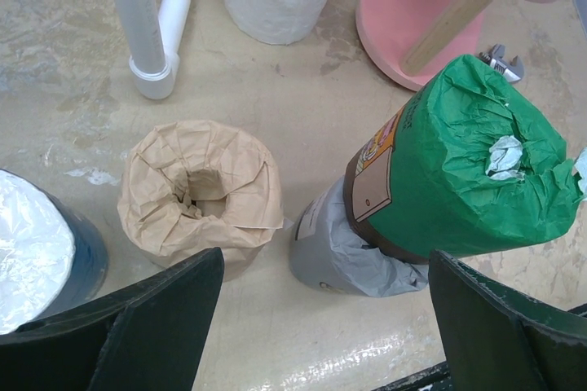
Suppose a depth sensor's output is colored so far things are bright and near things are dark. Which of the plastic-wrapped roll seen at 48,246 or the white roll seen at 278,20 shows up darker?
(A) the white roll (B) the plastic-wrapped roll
(B)
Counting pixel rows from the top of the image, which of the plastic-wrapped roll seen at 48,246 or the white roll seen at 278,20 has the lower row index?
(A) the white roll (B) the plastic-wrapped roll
(A)
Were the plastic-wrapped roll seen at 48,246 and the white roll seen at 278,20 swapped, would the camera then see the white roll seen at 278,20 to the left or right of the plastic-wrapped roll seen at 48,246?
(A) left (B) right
(A)
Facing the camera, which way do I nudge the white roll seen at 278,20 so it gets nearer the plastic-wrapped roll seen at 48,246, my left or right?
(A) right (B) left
(A)
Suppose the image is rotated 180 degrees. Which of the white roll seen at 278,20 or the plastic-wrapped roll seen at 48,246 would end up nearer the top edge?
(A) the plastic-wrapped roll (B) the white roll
(A)
